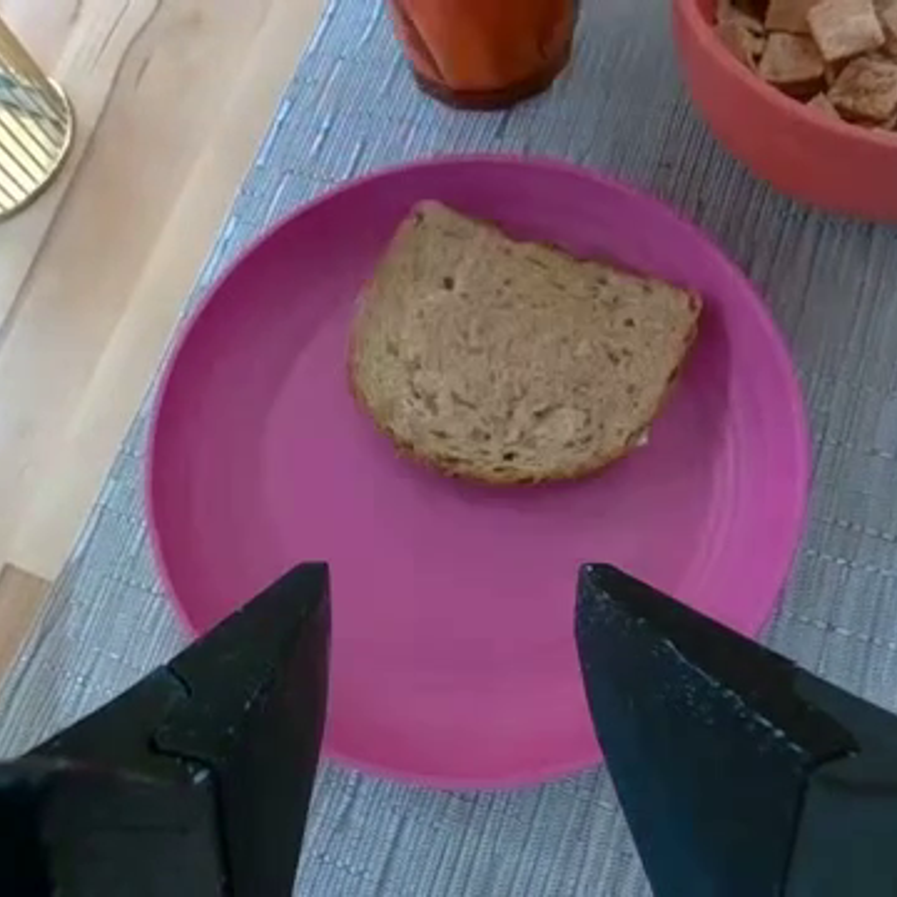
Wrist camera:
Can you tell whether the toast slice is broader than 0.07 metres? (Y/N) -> Y
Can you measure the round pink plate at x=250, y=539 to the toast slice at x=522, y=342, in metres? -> Roughly 0.104 metres.
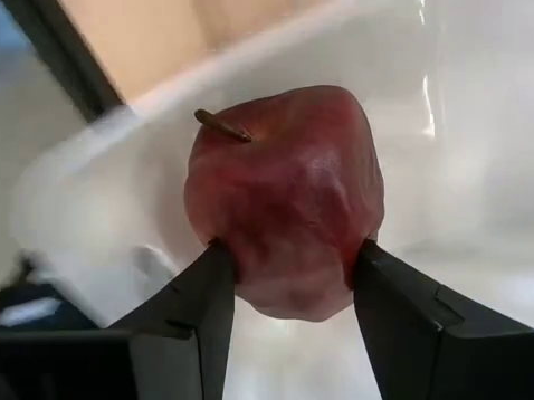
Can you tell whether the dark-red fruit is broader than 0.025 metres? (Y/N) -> Y
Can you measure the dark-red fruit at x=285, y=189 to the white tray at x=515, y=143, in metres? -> Roughly 0.120 metres.
